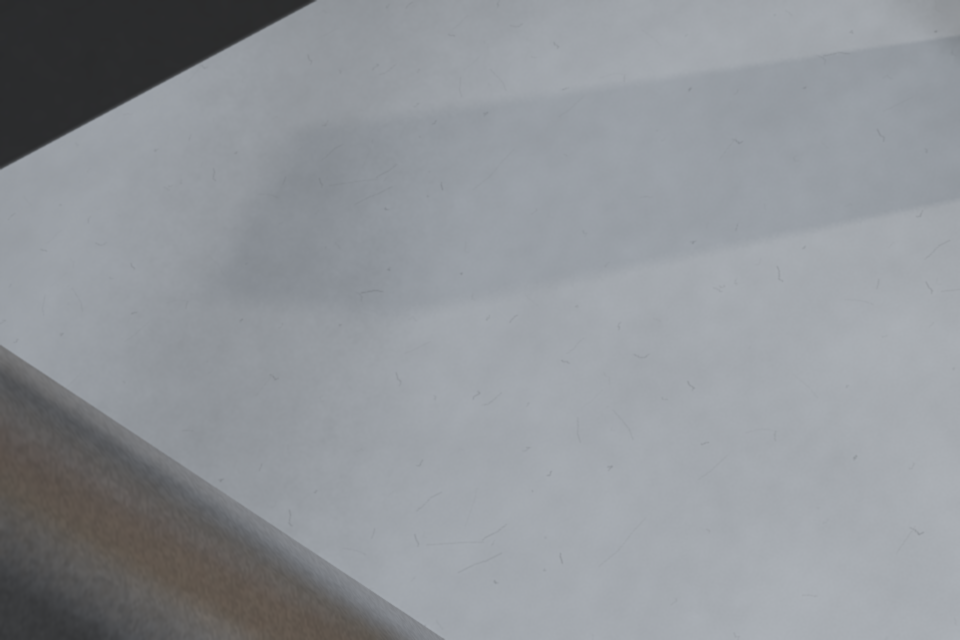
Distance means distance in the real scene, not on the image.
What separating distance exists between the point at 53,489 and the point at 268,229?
901 mm

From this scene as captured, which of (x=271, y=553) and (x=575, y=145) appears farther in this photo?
(x=575, y=145)

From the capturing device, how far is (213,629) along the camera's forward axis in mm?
298

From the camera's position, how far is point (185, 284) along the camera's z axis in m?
1.18

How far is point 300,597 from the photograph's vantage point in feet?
1.05

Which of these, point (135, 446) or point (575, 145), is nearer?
point (135, 446)

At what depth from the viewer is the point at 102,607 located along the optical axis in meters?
0.28

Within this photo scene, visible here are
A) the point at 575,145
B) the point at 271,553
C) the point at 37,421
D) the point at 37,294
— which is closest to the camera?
the point at 37,421

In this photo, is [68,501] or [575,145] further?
[575,145]

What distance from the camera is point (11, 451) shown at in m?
0.27

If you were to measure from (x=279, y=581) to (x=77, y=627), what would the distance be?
0.142 feet

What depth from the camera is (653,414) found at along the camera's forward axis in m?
1.00

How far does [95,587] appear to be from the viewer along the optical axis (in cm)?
27.9

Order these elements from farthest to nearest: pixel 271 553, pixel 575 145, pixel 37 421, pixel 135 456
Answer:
pixel 575 145 → pixel 271 553 → pixel 135 456 → pixel 37 421

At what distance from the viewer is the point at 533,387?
104.1cm

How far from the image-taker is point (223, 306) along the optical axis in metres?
1.16

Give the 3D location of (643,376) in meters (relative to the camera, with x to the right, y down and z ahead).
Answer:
(0.066, 0.023, 1.019)

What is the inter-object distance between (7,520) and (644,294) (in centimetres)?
78.8

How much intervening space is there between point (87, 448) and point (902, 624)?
2.114 feet

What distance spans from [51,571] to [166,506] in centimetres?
2.6

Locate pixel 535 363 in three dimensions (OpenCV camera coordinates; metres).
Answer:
(0.023, 0.018, 1.049)

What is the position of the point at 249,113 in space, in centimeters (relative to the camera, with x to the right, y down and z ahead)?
(-11.2, -10.1, 123.4)

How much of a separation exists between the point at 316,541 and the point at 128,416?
141 millimetres
